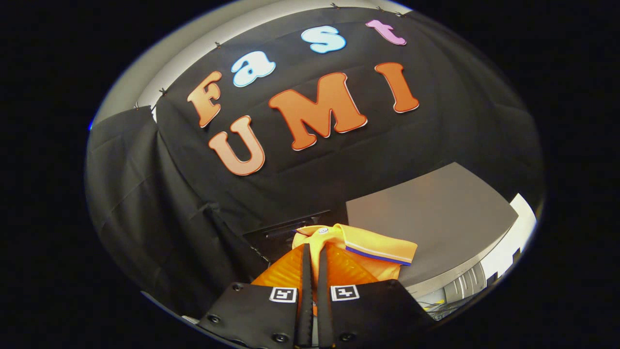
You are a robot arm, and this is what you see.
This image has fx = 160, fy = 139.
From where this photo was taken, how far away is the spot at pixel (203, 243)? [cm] Somewhere near 70.5 centimeters.
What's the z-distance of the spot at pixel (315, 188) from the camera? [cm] It's about 84.3 centimeters away.
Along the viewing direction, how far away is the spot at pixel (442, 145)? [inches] 26.7 inches or so.
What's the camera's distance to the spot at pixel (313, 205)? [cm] About 89.4 centimeters.
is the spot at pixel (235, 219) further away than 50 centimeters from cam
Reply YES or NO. YES.
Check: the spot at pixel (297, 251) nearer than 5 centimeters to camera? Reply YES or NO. NO.
